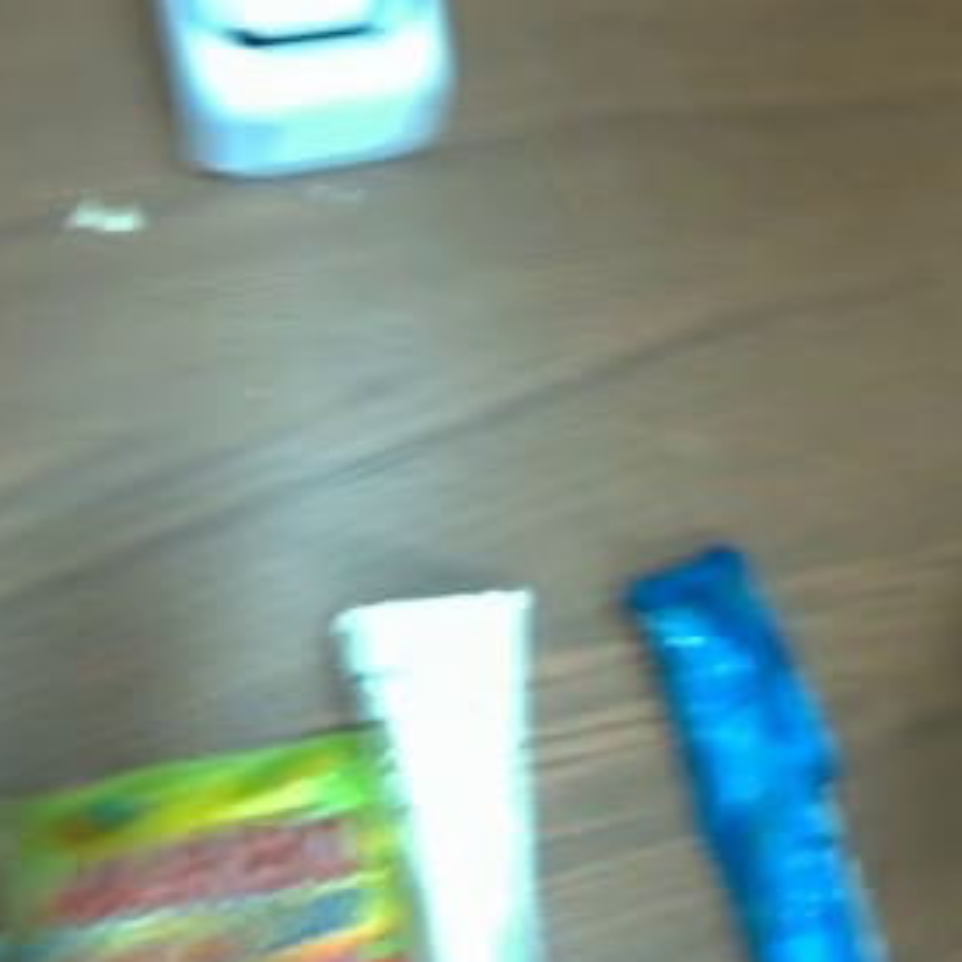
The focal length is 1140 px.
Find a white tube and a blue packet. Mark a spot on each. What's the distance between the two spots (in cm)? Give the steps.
White tube: at (435, 655), depth ≈ 41.3 cm
Blue packet: at (739, 697), depth ≈ 44.8 cm
Gap in the image plane ≈ 12.0 cm
Depth gap = 44.8 - 41.3 = 3.5 cm
Distance = sqrt(gap in the image plane^2 + depth gap^2) = sqrt(12.0^2 + 3.5^2) = 12.5 cm
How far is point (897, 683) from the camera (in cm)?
49.8
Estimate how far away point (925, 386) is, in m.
0.529
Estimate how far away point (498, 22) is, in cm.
50.3
